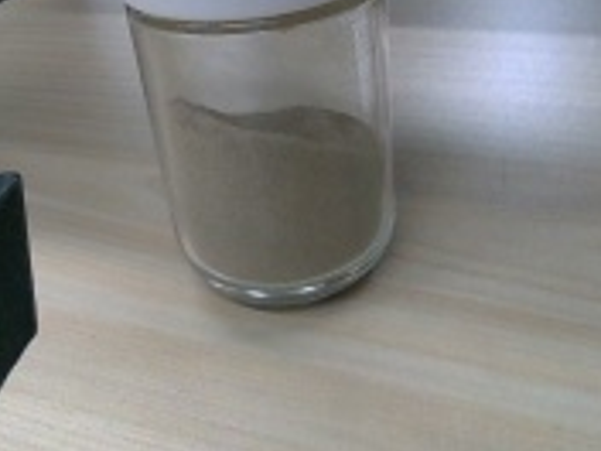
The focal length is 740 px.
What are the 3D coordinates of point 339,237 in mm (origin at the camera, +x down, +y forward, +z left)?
(3, 228, -12)

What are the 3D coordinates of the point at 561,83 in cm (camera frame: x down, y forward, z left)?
(-6.9, 35.6, -12.5)

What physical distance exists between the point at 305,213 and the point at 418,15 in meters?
0.267

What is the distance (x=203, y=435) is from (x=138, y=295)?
65mm

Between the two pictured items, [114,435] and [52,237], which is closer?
[114,435]

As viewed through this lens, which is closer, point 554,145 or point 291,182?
point 291,182

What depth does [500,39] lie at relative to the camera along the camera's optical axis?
1.321 feet

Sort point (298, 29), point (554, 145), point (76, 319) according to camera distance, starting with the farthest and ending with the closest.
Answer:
point (554, 145) → point (76, 319) → point (298, 29)

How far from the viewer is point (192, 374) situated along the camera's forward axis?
22.6 centimetres

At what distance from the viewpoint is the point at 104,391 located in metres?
0.220

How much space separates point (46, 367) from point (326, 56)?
12.8cm

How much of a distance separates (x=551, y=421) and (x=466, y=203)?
106 millimetres

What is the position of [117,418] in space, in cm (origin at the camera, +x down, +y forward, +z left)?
(5.4, 21.1, 5.1)

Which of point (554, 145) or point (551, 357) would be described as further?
point (554, 145)

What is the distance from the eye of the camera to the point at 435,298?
0.248 meters

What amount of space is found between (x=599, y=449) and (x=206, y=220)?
0.123 meters

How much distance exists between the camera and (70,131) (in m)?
0.358

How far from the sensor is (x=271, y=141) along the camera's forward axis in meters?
0.204

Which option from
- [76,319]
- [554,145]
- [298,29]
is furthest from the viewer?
[554,145]

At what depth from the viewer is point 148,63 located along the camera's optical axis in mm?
203

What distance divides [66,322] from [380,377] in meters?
0.103

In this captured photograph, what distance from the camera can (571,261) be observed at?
25.7 cm

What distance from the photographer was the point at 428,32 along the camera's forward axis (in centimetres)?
42.2
